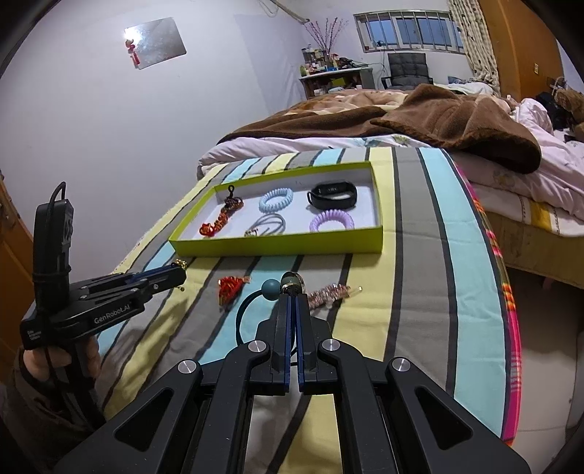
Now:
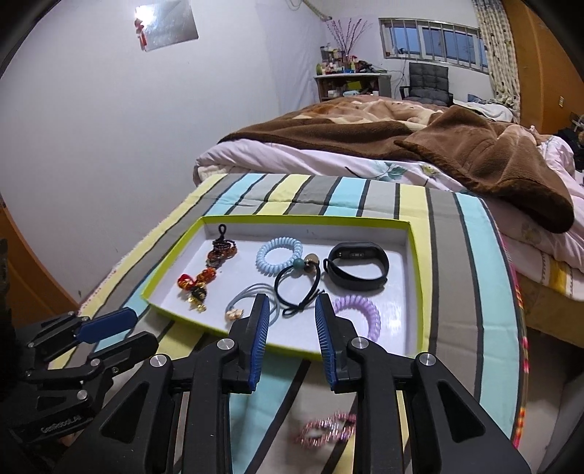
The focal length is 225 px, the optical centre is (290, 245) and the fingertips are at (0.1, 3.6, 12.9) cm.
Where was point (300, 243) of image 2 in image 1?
[291, 191]
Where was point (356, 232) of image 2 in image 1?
[332, 176]
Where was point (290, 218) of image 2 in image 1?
[283, 174]
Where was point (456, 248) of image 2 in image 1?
[416, 178]
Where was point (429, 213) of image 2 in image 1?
[393, 161]
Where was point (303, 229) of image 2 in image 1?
[292, 181]
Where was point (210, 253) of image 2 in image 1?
[222, 208]
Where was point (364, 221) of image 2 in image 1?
[337, 167]
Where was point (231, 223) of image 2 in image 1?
[238, 186]
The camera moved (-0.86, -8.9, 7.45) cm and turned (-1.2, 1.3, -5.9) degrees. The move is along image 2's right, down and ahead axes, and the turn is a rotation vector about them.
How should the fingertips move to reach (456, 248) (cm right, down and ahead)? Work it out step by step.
Match in image 1: (416, 178)
Lens distortion: too large to triangulate
Depth by eye: about 21.7 cm
Right of the camera: about 20.0 cm
Down from the camera: about 0.4 cm
From the fingertips = (right, down, depth) - fingertips = (20.0, 0.4, 21.7) - (0.1, 3.6, 12.9) = (19.9, -3.2, 8.8) cm
Would the fingertips close on that exact spot? no
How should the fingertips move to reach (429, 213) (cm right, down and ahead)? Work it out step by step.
Match in image 1: (393, 161)
Lens distortion: too large to triangulate
Depth by eye: about 27.1 cm
Right of the camera: about 19.5 cm
Down from the camera: about -4.4 cm
From the fingertips = (right, down, depth) - fingertips = (19.5, -4.4, 27.1) - (0.1, 3.6, 12.9) = (19.4, -8.0, 14.2) cm
Would the fingertips close on that exact spot? no
